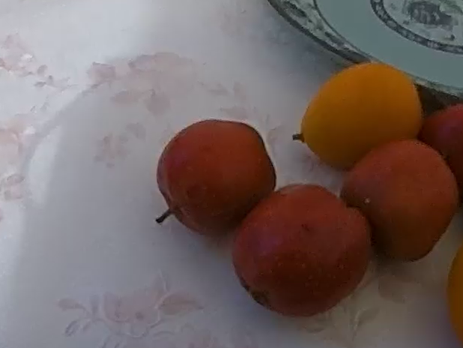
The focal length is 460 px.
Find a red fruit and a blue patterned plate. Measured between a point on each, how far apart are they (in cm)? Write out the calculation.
Red fruit: pixel (301, 249), depth ~ 10.1 cm
Blue patterned plate: pixel (438, 5), depth ~ 19.9 cm
Offset across the image ~ 14.4 cm
Depth offset = 19.9 - 10.1 = 9.8 cm
Straight-line distance = sqrt(offset across the image**2 + depth offset**2) = sqrt(14.4**2 + 9.8**2) = 17.4 cm
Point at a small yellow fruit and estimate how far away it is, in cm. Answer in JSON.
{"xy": [367, 107], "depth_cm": 12.6}
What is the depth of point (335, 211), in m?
0.107
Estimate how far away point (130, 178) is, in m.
0.145
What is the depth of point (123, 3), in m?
0.209
